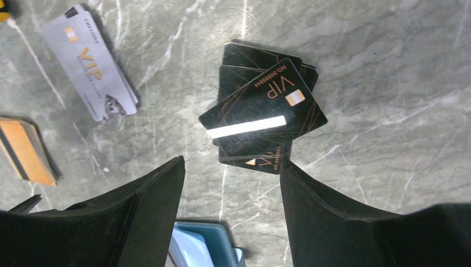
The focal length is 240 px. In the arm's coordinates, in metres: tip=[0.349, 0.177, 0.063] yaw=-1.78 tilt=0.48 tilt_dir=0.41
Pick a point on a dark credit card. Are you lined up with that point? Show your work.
Dark credit card: pixel (270, 112)
Where the gripper would land: (248, 132)
Error right in the picture ≈ 0.016 m
Error up in the picture ≈ 0.019 m
Picture right, in the arm's axes = (cos(yaw), sin(yaw)) = (cos(-1.78), sin(-1.78)) = (-0.208, -0.978)
Picture up, in the arm's axes = (-sin(yaw), cos(yaw)) = (0.978, -0.208)
Move = error right * picture right + error up * picture up = 0.016 * (-0.208, -0.978) + 0.019 * (0.978, -0.208) = (0.015, -0.020) m
New position = tip + move = (0.349, 0.177) + (0.015, -0.020) = (0.364, 0.157) m
Length of the move = sqrt(0.015^2 + (-0.020)^2) = 0.025 m
Lined up (within 0.02 m)? 0.025 >= 0.02, so no
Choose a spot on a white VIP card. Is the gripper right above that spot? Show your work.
White VIP card: pixel (71, 33)
Where the gripper would land: (248, 132)
Error right in the picture ≈ -0.150 m
Error up in the picture ≈ 0.067 m
Picture right, in the arm's axes = (cos(yaw), sin(yaw)) = (cos(-1.78), sin(-1.78)) = (-0.208, -0.978)
Picture up, in the arm's axes = (-sin(yaw), cos(yaw)) = (0.978, -0.208)
Move = error right * picture right + error up * picture up = -0.150 * (-0.208, -0.978) + 0.067 * (0.978, -0.208) = (0.097, 0.133) m
New position = tip + move = (0.349, 0.177) + (0.097, 0.133) = (0.446, 0.310) m
Length of the move = sqrt(0.097^2 + 0.133^2) = 0.165 m
Lined up (within 0.02 m)? 0.165 >= 0.02, so no
